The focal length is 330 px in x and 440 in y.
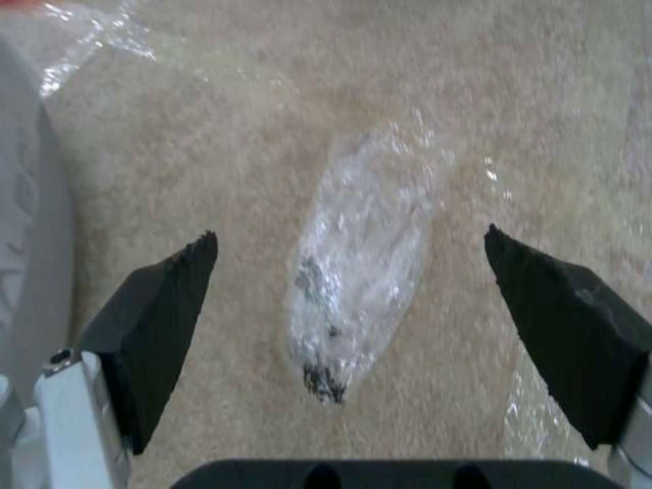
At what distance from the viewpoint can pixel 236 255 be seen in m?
0.252

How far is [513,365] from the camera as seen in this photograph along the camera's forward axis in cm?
19.5

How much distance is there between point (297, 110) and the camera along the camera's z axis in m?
0.315

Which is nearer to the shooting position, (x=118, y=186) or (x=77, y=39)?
(x=118, y=186)

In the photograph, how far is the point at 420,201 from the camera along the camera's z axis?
0.252 meters

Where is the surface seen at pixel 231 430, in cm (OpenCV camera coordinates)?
(-5.6, 8.3, 19.8)

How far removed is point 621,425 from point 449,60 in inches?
11.86

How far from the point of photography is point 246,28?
38.6 cm

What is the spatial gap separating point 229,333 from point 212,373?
22mm

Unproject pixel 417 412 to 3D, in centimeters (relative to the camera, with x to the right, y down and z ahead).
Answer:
(5.3, 7.2, 19.0)

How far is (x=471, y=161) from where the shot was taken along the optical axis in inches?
10.40

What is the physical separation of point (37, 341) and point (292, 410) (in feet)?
0.519

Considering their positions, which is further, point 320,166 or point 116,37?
point 116,37

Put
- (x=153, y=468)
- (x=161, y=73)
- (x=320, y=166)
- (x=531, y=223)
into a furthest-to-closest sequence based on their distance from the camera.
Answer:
(x=161, y=73), (x=320, y=166), (x=531, y=223), (x=153, y=468)

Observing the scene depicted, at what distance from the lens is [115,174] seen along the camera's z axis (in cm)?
30.7

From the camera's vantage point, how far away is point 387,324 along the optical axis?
0.211m

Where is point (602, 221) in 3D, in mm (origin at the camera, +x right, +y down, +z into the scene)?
(192, -13, 228)

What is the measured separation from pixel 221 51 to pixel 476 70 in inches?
10.61

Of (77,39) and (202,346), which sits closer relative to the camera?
(202,346)

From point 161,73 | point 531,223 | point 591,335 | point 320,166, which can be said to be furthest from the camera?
point 161,73

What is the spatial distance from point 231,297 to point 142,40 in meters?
0.313

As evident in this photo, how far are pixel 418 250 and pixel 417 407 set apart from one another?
0.080m

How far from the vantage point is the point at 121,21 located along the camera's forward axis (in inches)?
16.75
